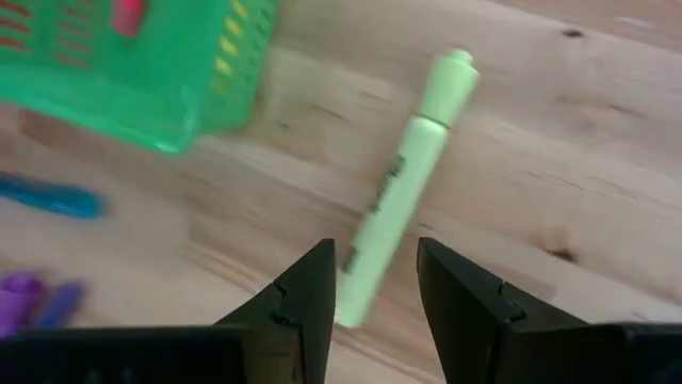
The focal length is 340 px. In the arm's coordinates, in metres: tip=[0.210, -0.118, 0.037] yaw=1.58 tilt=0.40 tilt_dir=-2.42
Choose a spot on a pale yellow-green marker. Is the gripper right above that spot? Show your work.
Pale yellow-green marker: pixel (400, 187)
Where the gripper would land: (395, 231)
Error right in the image ≈ 0.002 m
Error up in the image ≈ 0.018 m
Image right, in the arm's axes = (cos(yaw), sin(yaw)) = (cos(1.58), sin(1.58)) = (-0.009, 1.000)
Image up, in the arm's axes = (-sin(yaw), cos(yaw)) = (-1.000, -0.009)
Move = error right × image right + error up × image up = 0.002 × (-0.009, 1.000) + 0.018 × (-1.000, -0.009) = (-0.018, 0.002) m
Target = tip + move = (0.210, -0.118) + (-0.018, 0.002) = (0.192, -0.116) m
Distance to move = √((-0.018)² + 0.002²) = 0.018 m
Lined up (within 0.02 m)? 0.018 < 0.02, so yes
